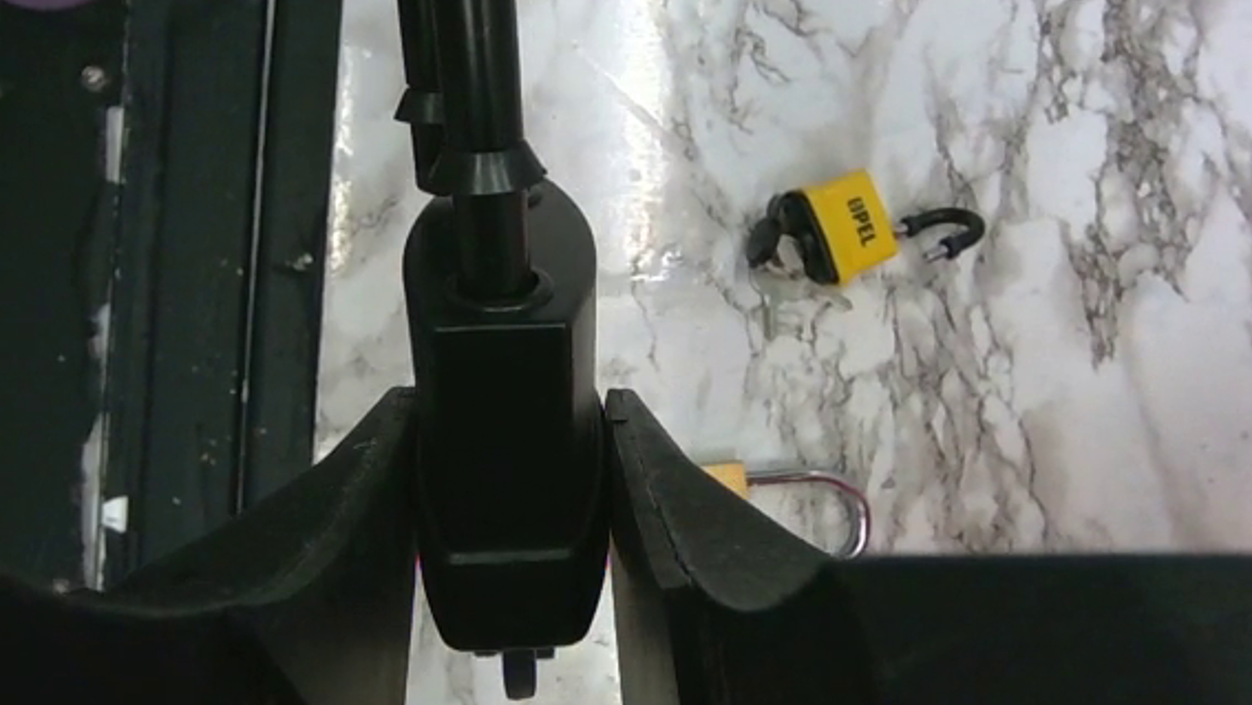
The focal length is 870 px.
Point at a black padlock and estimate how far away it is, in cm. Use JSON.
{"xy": [506, 343], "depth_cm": 9.8}
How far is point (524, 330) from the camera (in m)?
0.097
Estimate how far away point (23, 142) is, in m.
0.407
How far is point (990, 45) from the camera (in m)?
0.427
